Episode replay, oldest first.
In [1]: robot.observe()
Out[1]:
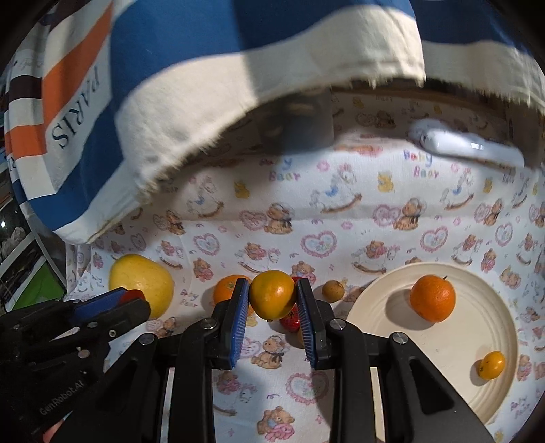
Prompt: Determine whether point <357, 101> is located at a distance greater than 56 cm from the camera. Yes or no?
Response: No

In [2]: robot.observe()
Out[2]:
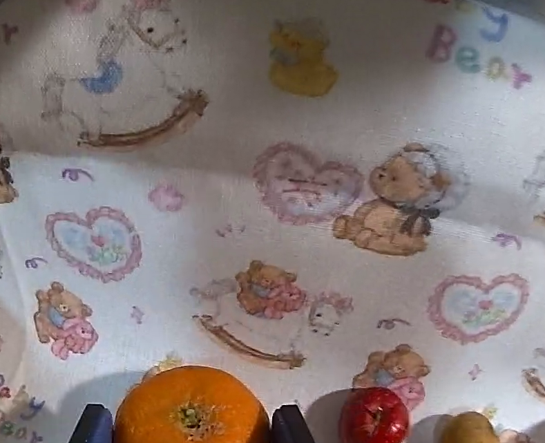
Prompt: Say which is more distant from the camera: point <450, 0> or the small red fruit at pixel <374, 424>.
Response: small red fruit at pixel <374, 424>

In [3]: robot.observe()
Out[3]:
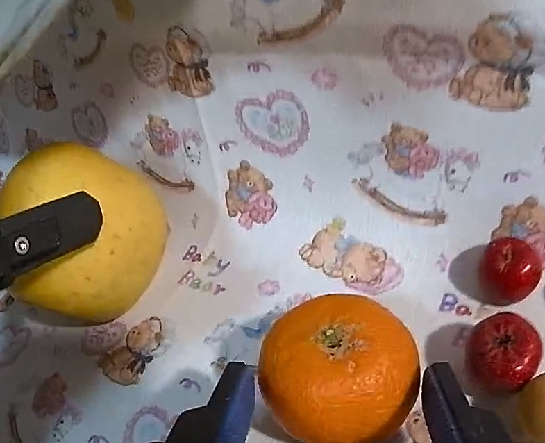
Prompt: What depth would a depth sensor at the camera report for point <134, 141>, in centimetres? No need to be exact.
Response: 24

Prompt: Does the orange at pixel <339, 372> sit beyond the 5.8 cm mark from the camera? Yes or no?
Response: Yes

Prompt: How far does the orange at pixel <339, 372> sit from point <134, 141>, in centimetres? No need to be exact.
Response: 18

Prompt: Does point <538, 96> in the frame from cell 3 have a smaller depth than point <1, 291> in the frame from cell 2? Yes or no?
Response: Yes

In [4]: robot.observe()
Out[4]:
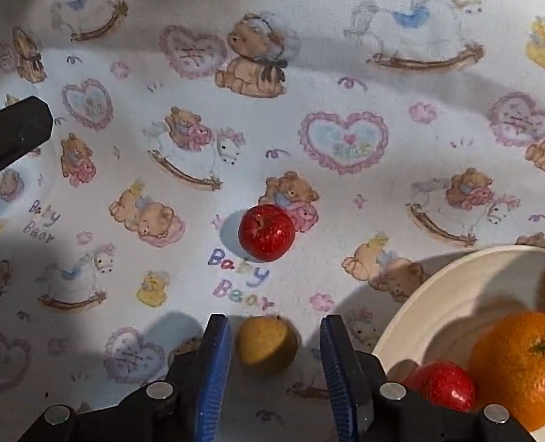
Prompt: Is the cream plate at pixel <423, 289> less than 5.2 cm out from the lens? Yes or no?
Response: No

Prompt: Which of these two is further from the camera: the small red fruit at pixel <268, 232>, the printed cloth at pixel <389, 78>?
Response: small red fruit

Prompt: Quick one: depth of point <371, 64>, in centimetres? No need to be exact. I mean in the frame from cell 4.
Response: 11

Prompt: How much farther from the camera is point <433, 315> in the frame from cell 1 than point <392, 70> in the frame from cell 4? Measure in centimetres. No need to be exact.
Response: 2

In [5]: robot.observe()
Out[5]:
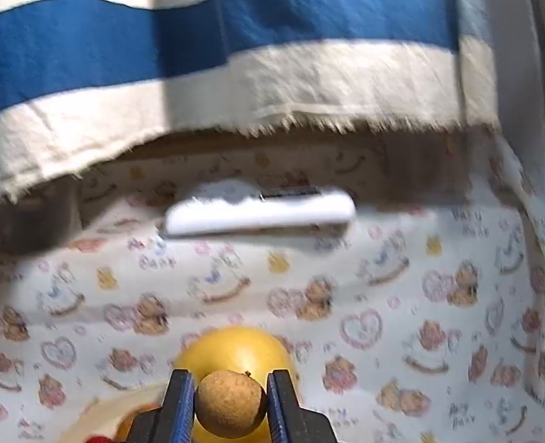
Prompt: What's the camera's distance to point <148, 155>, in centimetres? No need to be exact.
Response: 39

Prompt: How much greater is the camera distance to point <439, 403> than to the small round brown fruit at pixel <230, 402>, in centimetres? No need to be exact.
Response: 17

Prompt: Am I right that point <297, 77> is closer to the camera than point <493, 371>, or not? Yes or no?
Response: Yes

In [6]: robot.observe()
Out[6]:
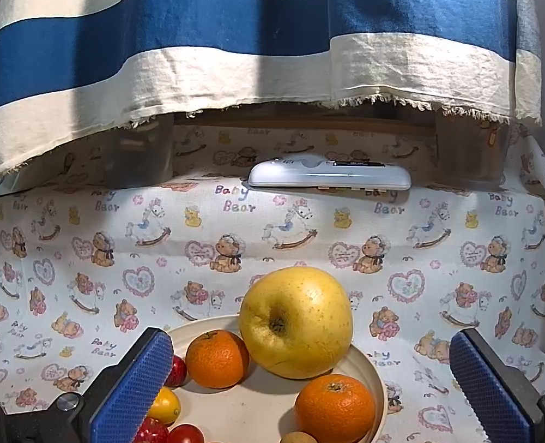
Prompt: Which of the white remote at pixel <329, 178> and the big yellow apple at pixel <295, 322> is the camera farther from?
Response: white remote

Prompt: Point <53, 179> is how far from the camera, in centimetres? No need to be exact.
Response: 37

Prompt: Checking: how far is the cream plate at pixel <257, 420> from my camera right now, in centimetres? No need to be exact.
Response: 20

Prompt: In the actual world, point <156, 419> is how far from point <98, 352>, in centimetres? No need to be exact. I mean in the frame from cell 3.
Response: 5

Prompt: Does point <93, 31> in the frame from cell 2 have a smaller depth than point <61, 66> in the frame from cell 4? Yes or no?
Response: Yes

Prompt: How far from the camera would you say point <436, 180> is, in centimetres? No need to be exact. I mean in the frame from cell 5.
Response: 31

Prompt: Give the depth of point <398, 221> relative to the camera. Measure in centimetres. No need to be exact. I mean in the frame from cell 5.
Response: 29

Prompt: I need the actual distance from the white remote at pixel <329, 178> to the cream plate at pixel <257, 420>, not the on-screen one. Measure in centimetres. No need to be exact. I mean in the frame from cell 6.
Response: 20

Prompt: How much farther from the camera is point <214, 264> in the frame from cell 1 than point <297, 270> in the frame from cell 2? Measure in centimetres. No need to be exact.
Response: 13

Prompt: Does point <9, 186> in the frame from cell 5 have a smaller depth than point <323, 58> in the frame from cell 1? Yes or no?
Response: No

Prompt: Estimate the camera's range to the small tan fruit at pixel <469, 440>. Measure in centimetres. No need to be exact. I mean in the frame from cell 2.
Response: 13

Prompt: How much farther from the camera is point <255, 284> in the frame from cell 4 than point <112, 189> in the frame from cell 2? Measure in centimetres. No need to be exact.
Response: 4

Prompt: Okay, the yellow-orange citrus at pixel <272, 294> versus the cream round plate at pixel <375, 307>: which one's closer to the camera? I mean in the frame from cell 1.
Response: yellow-orange citrus

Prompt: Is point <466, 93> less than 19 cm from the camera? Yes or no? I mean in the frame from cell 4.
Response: Yes

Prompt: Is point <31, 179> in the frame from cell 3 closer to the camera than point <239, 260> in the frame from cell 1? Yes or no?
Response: Yes

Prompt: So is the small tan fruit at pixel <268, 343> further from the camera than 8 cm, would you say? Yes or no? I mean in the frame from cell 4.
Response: Yes

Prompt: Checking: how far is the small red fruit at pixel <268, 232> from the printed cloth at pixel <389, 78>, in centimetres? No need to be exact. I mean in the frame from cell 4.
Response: 8

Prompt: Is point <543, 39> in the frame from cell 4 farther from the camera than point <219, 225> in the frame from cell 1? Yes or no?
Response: No

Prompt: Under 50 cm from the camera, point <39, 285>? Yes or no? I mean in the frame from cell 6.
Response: Yes

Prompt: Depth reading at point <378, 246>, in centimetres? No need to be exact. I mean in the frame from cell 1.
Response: 20

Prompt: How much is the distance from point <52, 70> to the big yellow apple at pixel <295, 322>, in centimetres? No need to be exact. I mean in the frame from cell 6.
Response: 27

